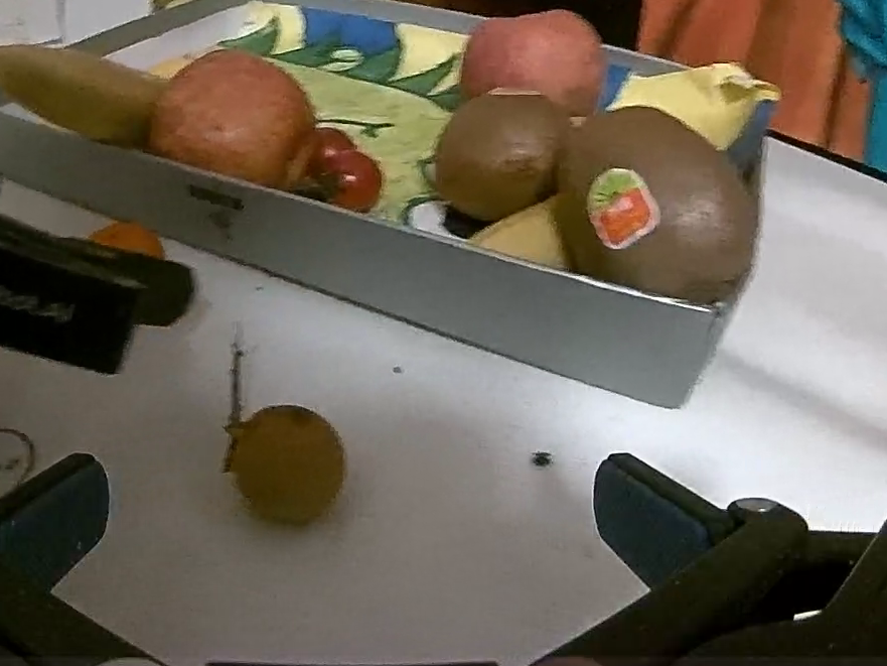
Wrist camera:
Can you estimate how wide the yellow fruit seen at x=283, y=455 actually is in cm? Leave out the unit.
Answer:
2.7
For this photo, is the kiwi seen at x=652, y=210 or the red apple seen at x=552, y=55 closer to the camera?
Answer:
kiwi
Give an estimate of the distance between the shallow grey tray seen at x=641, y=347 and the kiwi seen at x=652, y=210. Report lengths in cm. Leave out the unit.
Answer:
4.0
